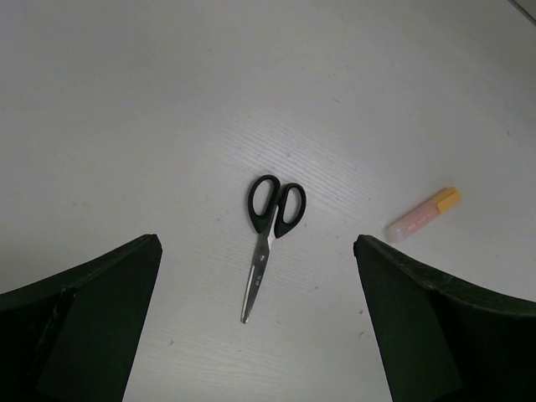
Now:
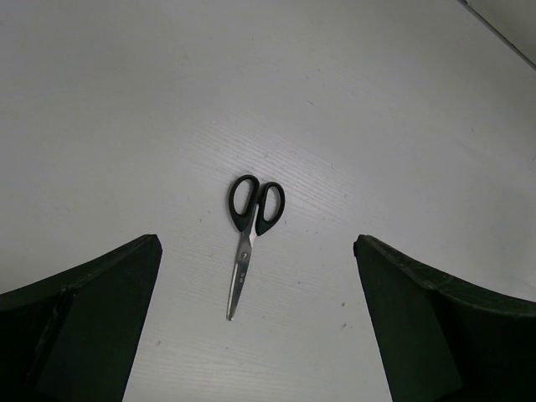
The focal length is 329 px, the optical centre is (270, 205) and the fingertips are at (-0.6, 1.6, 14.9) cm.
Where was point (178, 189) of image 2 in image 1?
[197, 188]
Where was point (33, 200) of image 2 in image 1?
[51, 194]
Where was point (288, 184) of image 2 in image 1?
[310, 186]
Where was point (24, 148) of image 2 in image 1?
[43, 141]
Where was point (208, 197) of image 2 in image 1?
[227, 196]
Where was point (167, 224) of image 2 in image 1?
[184, 223]
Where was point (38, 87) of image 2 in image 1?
[58, 79]
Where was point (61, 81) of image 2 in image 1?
[82, 73]
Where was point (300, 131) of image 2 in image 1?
[324, 131]
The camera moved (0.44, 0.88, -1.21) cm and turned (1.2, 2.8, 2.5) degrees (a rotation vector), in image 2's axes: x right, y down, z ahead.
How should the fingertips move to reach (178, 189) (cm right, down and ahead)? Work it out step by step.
Match in image 1: (197, 188)
Lens distortion: small
Without the rotation = (197, 188) rotated by (-1.2, -2.8, -2.5) degrees = (179, 198)
Shift in y = 198 - 189 = 9 px, too small to triangulate
Estimated depth: about 33.2 cm
Right of the camera = (x - centre x) * depth / focal length = (178 - 270) * 33.2 / 329 = -9.3 cm
Down from the camera = (y - centre y) * depth / focal length = (189 - 205) * 33.2 / 329 = -1.6 cm
From the fingertips = (right, down, depth) - fingertips = (-9.3, -1.6, 33.2) - (-0.6, 1.6, 14.9) = (-8.7, -3.2, 18.3) cm
Would closing now pinch that exact spot? no
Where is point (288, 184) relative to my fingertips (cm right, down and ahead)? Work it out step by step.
Match in image 1: (310, 186)
Lens distortion: small
Without the rotation = (310, 186) rotated by (-1.2, -2.8, -2.5) degrees = (293, 192)
Shift in y = 192 - 184 = 8 px, too small to triangulate
Estimated depth: about 38.0 cm
Right of the camera = (x - centre x) * depth / focal length = (288 - 270) * 38.0 / 329 = 2.1 cm
Down from the camera = (y - centre y) * depth / focal length = (184 - 205) * 38.0 / 329 = -2.4 cm
From the fingertips = (right, down, depth) - fingertips = (2.1, -2.4, 38.0) - (-0.6, 1.6, 14.9) = (2.7, -4.0, 23.1) cm
Would closing now pinch that exact spot? no
